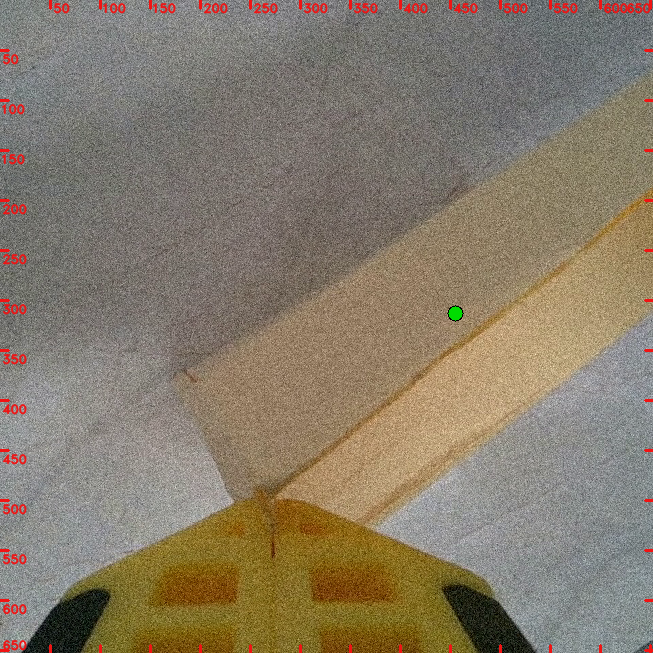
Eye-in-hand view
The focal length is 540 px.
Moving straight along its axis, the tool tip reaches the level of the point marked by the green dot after 0.025 metres.
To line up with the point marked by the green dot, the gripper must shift right.
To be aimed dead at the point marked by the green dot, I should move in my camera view up.
